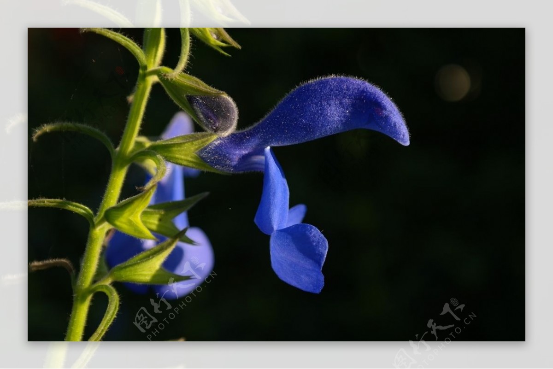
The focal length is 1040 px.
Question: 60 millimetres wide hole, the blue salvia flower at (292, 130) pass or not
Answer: Yep.

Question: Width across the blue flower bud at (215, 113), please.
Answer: 8 millimetres

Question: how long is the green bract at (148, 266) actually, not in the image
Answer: It measures roughly 19 millimetres.

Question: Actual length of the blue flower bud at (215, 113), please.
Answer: It comes to about 12 millimetres.

